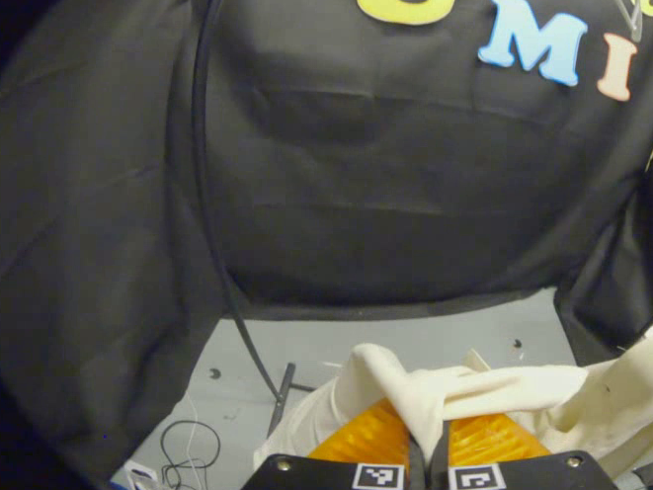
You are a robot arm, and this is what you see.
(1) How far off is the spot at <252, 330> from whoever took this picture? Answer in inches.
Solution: I'd say 41.0 in.
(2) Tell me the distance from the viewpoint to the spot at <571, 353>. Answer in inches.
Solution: Around 34.7 in.
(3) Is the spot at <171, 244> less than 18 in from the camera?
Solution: No
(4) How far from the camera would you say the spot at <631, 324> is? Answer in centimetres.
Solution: Roughly 73.9 cm.
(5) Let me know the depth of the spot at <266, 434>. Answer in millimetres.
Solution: That's 731 mm.
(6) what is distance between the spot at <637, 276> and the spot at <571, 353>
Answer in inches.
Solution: Straight line: 17.6 in.
